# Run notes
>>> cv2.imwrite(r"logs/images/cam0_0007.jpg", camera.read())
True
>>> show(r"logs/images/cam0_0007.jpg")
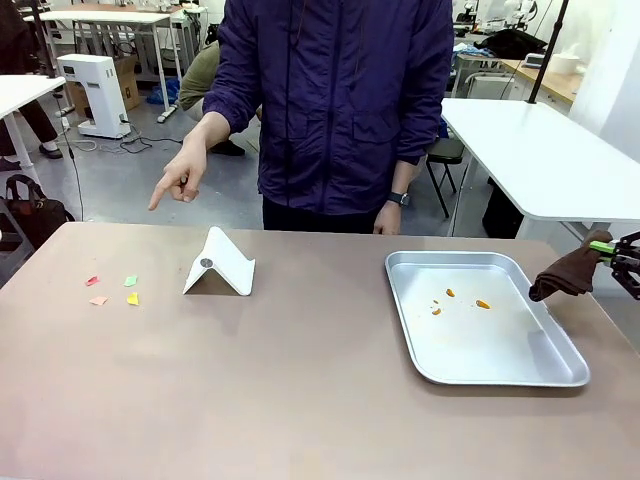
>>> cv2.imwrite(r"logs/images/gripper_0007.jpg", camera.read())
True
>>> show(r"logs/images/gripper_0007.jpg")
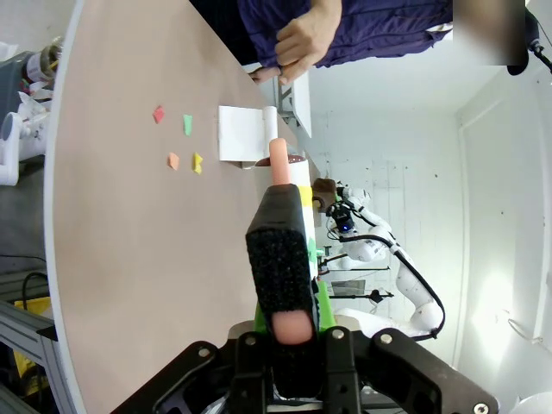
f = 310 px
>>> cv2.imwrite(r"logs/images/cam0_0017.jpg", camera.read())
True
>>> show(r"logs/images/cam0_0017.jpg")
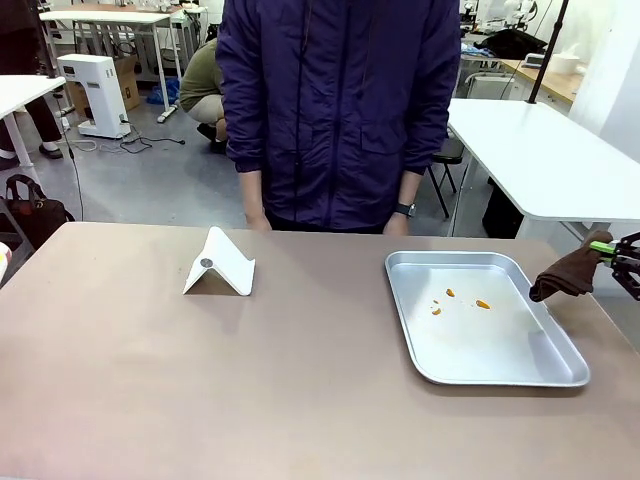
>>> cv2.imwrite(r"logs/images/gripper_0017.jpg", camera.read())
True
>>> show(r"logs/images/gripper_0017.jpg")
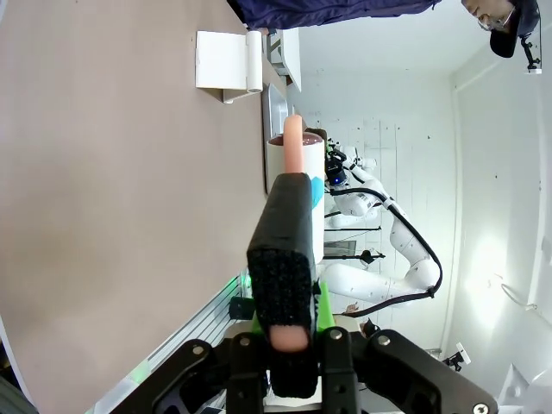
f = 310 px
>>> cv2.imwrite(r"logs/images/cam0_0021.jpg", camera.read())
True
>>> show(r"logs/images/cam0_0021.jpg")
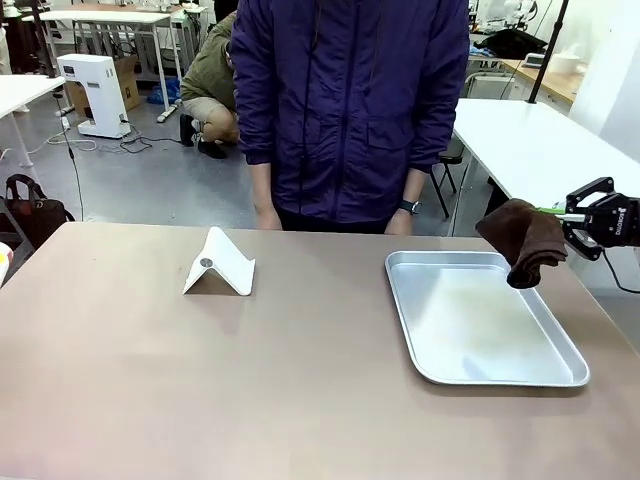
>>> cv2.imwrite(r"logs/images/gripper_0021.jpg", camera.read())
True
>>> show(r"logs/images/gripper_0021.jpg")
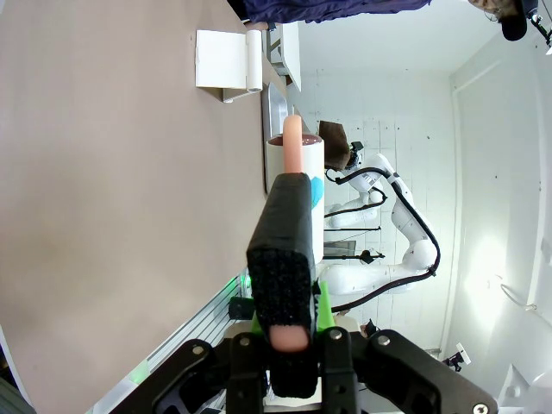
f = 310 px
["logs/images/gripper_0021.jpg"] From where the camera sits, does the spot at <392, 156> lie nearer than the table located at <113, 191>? no
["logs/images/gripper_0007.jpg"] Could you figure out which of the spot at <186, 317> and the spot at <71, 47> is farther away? the spot at <186, 317>
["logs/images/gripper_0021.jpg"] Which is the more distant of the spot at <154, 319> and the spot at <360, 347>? the spot at <154, 319>
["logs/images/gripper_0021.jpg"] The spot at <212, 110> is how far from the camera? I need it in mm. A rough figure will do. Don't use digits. five hundred twenty-three millimetres
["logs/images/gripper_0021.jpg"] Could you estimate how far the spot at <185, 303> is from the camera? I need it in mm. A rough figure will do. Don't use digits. four hundred thirty-one millimetres
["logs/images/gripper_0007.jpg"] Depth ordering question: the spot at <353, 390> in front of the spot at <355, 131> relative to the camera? yes
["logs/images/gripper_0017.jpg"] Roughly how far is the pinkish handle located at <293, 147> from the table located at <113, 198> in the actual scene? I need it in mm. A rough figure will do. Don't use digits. two hundred seventeen millimetres
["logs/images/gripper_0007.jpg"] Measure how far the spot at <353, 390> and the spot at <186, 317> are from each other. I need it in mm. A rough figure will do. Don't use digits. three hundred eighty-eight millimetres
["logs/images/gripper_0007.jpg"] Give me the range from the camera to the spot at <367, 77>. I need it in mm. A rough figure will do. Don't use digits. two thousand nine hundred sixty millimetres
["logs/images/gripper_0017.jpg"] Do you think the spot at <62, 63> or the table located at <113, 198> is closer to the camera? the spot at <62, 63>
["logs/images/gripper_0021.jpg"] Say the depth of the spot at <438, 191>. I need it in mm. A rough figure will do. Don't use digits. three thousand five hundred eighty-six millimetres
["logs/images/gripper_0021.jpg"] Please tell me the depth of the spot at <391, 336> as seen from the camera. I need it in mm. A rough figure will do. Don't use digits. one hundred two millimetres
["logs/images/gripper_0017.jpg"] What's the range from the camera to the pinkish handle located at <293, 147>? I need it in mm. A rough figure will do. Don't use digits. one hundred fifty-five millimetres
